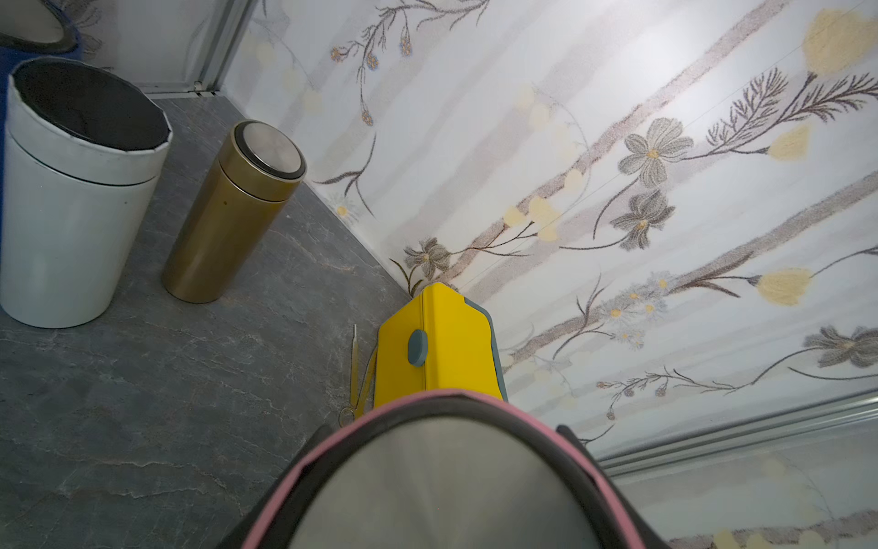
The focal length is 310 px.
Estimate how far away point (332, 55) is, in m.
0.51
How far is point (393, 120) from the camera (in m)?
0.53
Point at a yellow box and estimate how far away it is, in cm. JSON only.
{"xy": [440, 325], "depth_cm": 42.6}
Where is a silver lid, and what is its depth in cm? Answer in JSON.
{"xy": [272, 147], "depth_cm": 26.2}
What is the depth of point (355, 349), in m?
0.48
